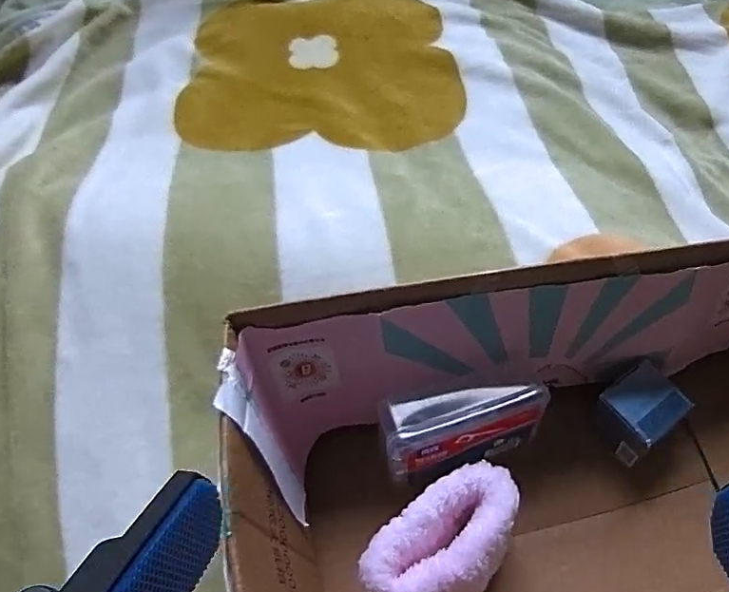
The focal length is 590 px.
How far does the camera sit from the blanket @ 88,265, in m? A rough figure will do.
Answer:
0.33 m
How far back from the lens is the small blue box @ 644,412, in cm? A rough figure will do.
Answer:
26 cm
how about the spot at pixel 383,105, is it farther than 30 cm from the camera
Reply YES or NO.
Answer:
YES
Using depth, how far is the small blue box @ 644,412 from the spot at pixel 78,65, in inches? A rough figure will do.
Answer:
22 in
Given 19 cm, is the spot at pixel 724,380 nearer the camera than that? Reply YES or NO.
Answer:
NO
